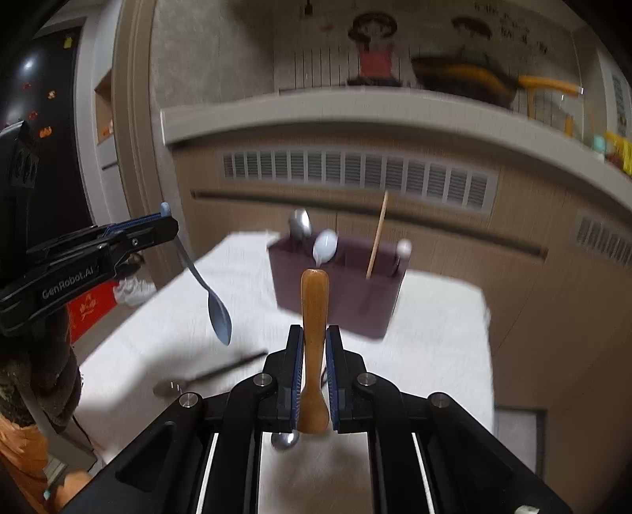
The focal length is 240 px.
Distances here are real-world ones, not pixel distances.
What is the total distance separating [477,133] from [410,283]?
28.8cm

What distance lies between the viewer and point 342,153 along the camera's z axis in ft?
1.30

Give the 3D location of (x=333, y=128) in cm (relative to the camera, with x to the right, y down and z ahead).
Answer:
(3.3, -24.5, 37.7)

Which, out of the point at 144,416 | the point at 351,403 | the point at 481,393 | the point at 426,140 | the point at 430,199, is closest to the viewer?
the point at 351,403

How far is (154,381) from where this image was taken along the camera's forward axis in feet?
0.83

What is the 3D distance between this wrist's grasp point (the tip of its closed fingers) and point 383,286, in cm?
15.9

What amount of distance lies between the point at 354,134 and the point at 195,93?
56.8cm

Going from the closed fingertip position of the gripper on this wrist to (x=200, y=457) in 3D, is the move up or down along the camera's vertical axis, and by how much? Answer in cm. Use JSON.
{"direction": "down", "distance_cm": 1.9}

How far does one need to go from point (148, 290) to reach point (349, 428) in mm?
1426

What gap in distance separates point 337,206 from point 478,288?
0.33 m

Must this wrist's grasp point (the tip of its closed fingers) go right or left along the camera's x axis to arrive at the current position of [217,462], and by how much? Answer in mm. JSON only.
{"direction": "left", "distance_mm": 25}

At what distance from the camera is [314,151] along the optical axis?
41.5 cm

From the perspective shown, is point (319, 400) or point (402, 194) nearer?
point (319, 400)

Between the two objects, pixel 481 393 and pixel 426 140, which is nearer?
pixel 481 393

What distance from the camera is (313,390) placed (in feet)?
0.38

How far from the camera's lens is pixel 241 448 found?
47 millimetres

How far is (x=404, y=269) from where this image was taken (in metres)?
0.28

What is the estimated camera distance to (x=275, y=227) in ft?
1.80

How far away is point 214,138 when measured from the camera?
0.49 m

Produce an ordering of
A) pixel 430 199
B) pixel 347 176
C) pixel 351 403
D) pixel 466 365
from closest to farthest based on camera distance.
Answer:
pixel 351 403 → pixel 466 365 → pixel 430 199 → pixel 347 176

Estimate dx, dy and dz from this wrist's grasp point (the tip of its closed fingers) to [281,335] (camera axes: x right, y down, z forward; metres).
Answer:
(-0.048, 0.059, 0.205)

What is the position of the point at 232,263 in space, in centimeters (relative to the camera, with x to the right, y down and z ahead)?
(-17.2, -0.9, 49.1)

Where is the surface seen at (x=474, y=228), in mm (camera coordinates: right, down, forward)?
(282, -70, 358)

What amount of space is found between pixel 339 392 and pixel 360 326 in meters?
0.25

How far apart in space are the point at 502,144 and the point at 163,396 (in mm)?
593

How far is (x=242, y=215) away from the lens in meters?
0.57

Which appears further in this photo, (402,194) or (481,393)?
(402,194)
